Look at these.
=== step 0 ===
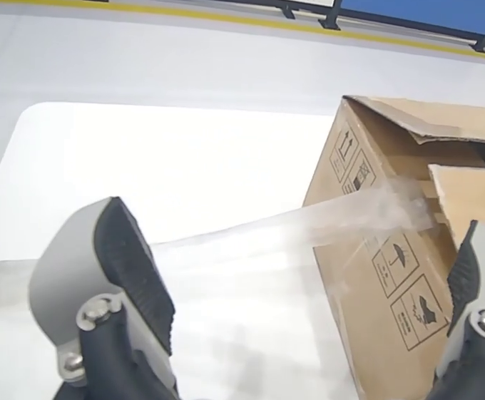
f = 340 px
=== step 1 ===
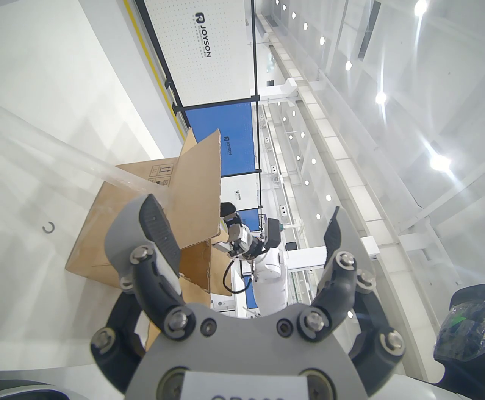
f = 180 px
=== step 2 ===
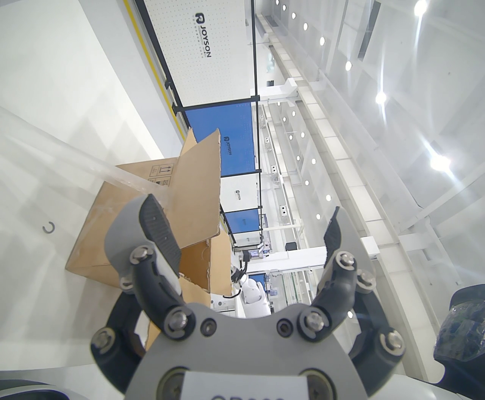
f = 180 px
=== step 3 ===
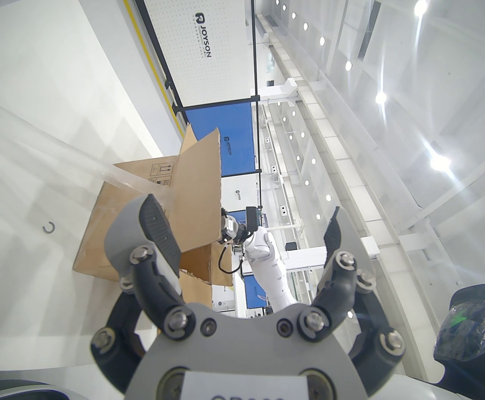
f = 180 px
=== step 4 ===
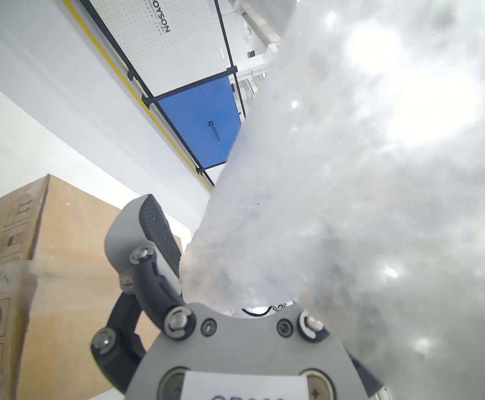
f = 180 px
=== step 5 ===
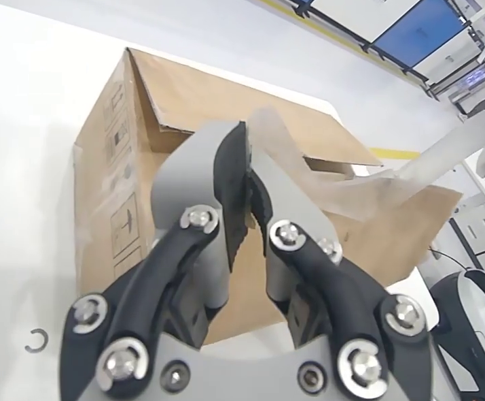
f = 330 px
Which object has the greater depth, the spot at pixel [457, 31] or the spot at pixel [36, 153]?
The spot at pixel [457, 31]
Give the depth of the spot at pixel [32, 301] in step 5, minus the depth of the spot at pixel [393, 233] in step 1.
-3855 millimeters
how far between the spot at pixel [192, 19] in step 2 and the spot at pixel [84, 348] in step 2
2569 millimeters
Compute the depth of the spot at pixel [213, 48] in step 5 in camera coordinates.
1854 millimeters
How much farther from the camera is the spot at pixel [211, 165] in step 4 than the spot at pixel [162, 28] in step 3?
1726 millimeters
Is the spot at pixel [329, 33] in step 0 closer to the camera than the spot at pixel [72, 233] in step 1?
Nope
